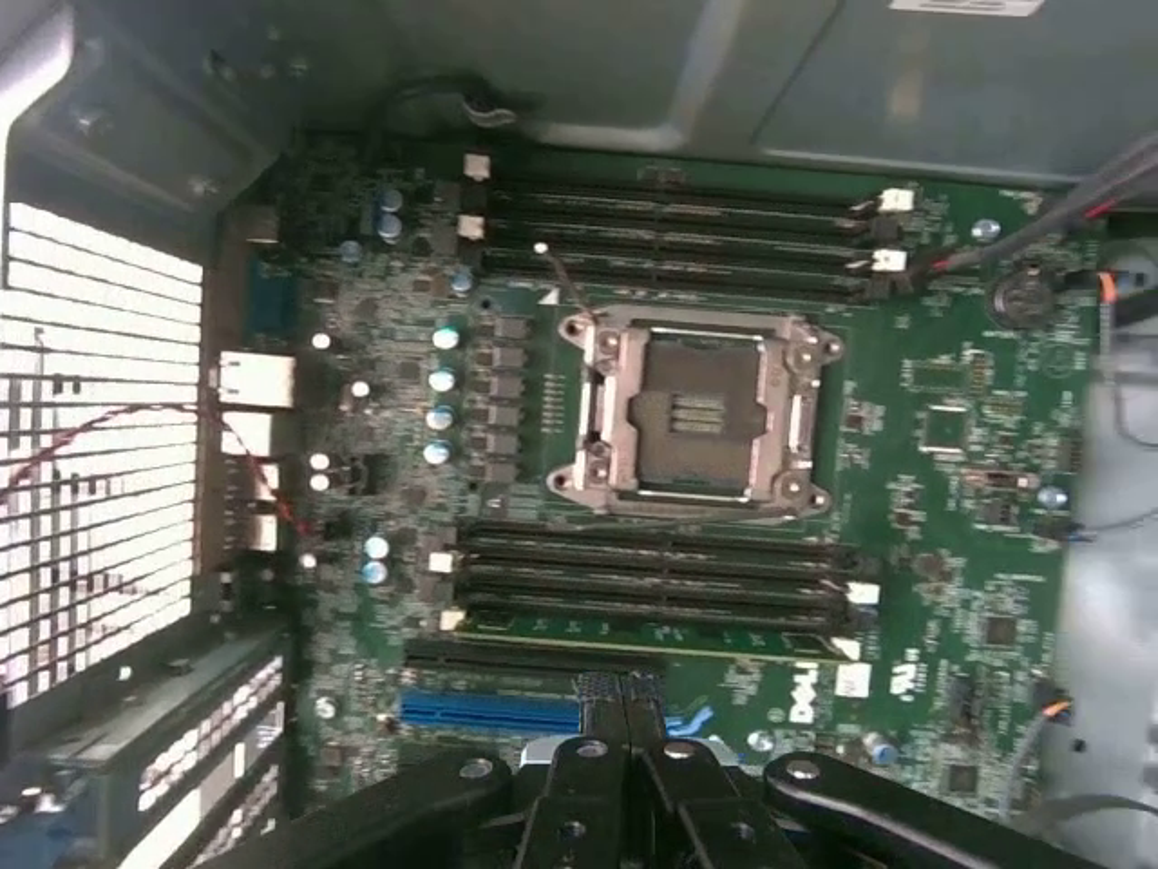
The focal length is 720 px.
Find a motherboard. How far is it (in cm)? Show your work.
Location: (645, 415)
Edge pixels: (297, 468), (1075, 483)
Size in the image = sqrt((1075 - 297)^2 + (483 - 468)^2) = 778 px
Actual size: about 28.9 cm
Depth = focal length * actual size / size in the image = 720 * 28.9 / 778 = 26.7 cm
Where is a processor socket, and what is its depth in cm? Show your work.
Location: (697, 415)
Edge pixels: (580, 407), (813, 421)
Size in the image = sqrt((813 - 580)^2 + (421 - 407)^2) = 233 px
Actual size: about 8.4 cm
Depth = focal length * actual size / size in the image = 720 * 8.4 / 233 = 26.0 cm
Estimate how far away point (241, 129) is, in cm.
18.8
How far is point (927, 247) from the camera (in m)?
0.257
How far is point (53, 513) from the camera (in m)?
0.165
